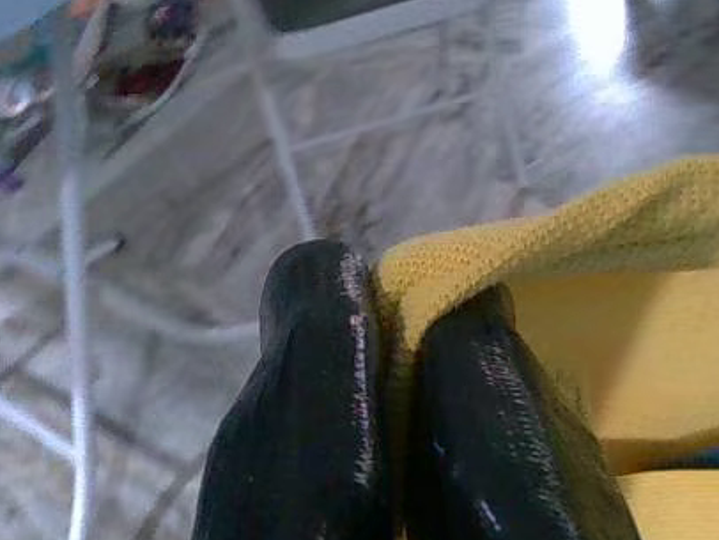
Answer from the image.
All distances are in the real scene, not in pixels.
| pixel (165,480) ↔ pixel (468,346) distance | 981 mm |
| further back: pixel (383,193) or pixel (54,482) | pixel (383,193) |
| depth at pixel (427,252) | 82 mm |
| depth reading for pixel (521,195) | 1271 mm |
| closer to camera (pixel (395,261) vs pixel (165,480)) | pixel (395,261) |
